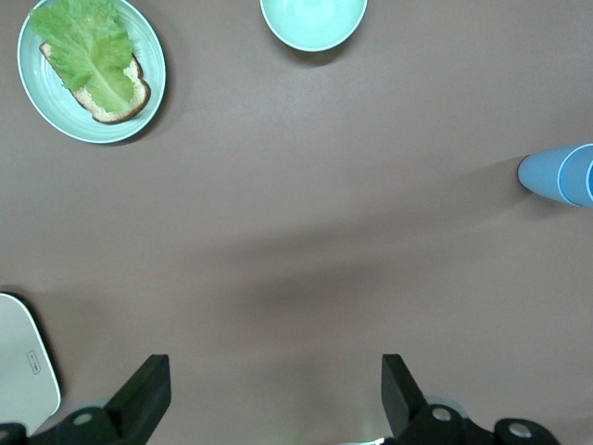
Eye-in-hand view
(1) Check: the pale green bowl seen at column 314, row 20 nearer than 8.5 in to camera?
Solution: No
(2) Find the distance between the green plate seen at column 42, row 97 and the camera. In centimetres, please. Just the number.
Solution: 50
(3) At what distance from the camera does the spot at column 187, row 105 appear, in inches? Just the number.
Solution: 20
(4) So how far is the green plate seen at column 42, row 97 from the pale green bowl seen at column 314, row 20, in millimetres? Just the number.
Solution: 395
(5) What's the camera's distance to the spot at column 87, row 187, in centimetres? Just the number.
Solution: 54
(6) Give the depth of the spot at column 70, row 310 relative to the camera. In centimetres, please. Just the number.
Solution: 58
